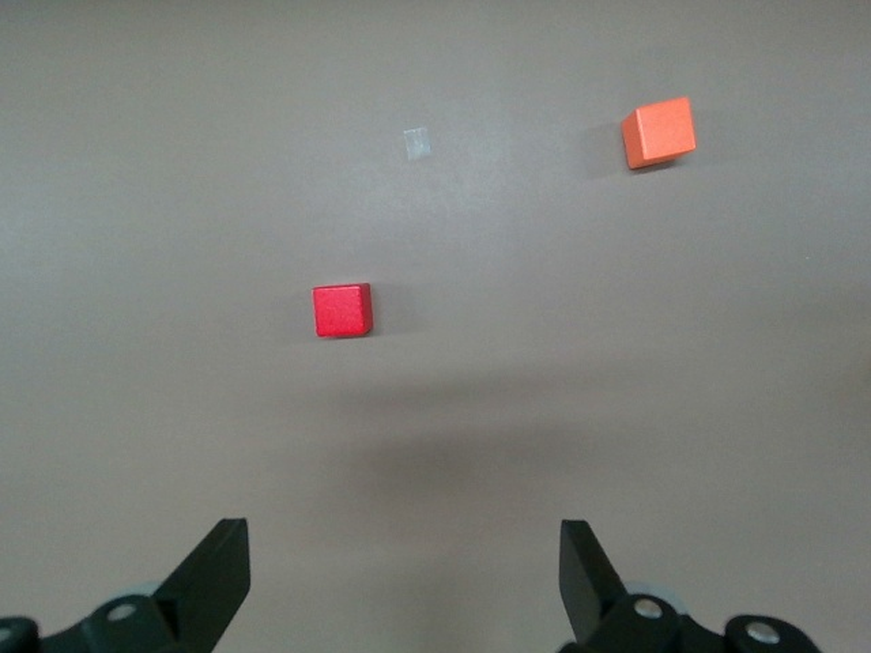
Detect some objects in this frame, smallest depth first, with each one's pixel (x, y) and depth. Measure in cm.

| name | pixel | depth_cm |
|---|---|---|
| orange cube | [659, 132] | 49.3 |
| red cube | [344, 310] | 51.8 |
| clear tape piece | [418, 146] | 54.8 |

